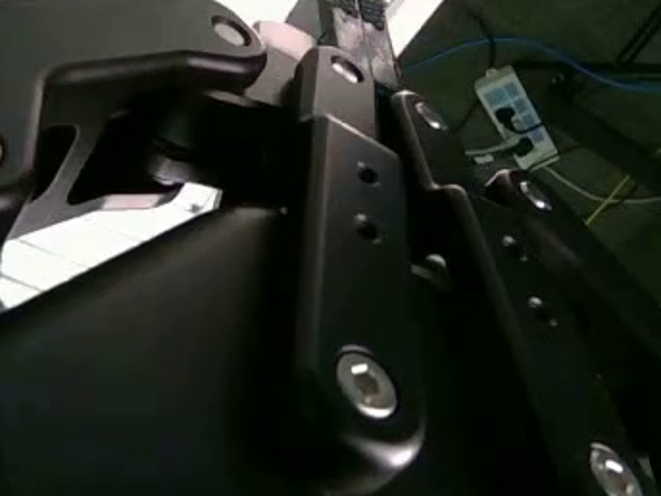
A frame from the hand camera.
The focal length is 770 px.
Operator: If I drew a straight line from pixel (433, 443) to pixel (154, 231), how long would it be?
a) 88 centimetres b) 40 centimetres c) 190 centimetres
Robot: b)
Operator: Length of the straight line joining pixel (419, 89) and pixel (164, 52)?
a) 73 centimetres b) 399 centimetres c) 227 centimetres d) 129 centimetres
Robot: d)
Operator: Would you say pixel (404, 470) or pixel (419, 89) is farther from the camera?
a) pixel (404, 470) b) pixel (419, 89)
Robot: b)
Operator: Measure how far pixel (404, 470) and pixel (412, 356) are from each other. Give it in centimeters. A rough figure will do.
Robot: 1 centimetre.
Operator: Looking at this photo, would you say pixel (519, 204) is nearer to the camera than pixel (164, 52)?
a) Yes b) No
Robot: b)
Operator: Less than 19 centimetres from the camera: is that where pixel (412, 356) is?
a) No b) Yes
Robot: b)
